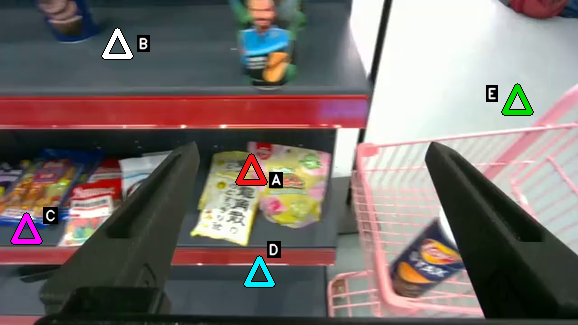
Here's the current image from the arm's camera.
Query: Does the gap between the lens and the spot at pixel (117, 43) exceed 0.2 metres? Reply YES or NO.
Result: YES
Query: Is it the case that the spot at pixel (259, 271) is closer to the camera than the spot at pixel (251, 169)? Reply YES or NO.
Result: NO
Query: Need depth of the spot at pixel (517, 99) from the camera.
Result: about 1.965 metres
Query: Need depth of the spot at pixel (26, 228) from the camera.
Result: about 0.713 metres
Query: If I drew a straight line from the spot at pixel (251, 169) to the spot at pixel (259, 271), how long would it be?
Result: about 0.544 metres
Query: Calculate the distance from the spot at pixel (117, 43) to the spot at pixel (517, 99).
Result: about 2.367 metres
